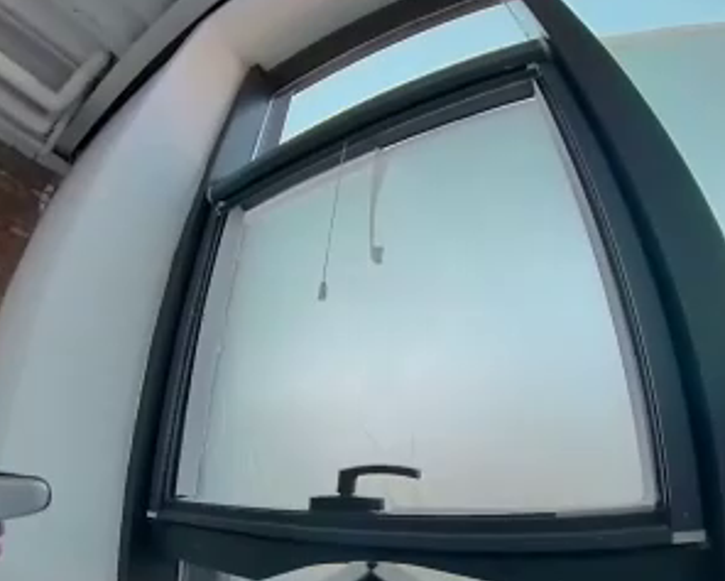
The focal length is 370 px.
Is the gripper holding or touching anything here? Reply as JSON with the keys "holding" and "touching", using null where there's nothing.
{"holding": null, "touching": null}
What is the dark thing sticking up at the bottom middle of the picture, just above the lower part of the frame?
a window handle
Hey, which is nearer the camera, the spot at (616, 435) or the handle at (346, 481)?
The spot at (616, 435).
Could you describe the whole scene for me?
The camera looks up at a dark-framed window set beside a white wall, with a pale, translucent-looking covering across its main pane and a thin cord hanging in front. A strip of blue sky shows through the glass above. At the upper left there is a pale ceiling with pipes and a bit of reddish-brown brick.
